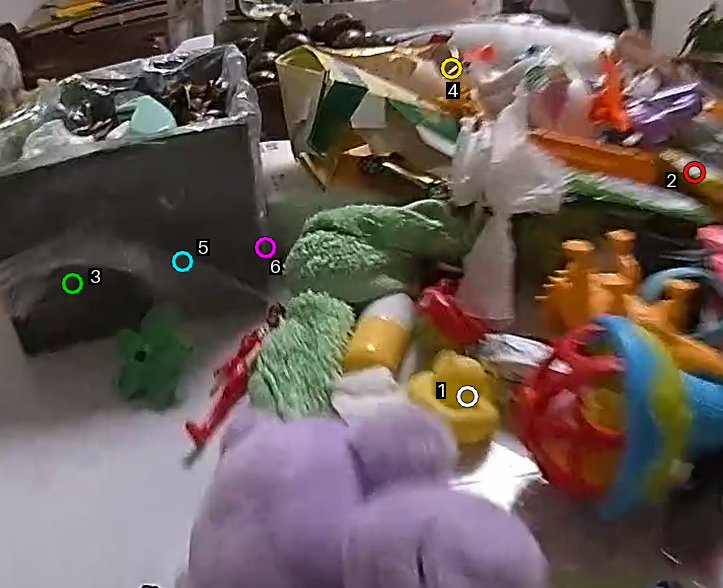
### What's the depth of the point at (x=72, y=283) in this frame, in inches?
10.5 inches

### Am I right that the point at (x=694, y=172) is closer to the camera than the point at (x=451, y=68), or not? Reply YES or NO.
YES

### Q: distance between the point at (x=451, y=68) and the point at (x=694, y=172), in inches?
7.9 inches

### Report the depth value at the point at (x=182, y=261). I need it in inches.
10.9 inches

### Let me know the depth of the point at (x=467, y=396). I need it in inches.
8.8 inches

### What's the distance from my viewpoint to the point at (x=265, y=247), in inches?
11.6 inches

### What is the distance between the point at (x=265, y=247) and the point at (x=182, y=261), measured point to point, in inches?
1.6 inches

